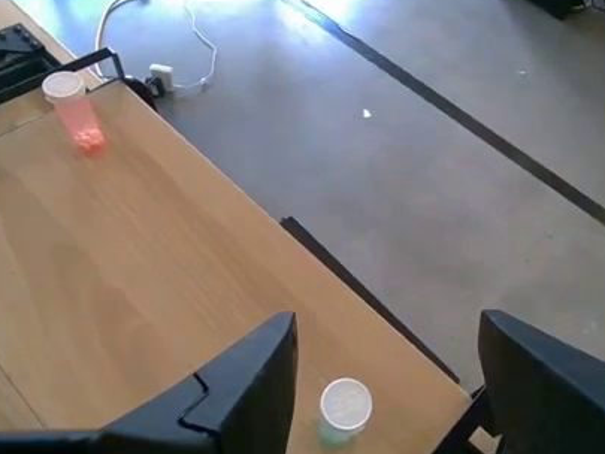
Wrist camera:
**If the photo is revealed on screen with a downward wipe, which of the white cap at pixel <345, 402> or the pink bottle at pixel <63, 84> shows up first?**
the pink bottle

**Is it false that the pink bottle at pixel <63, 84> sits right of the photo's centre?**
yes

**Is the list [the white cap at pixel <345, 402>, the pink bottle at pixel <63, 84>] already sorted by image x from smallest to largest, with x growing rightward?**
no

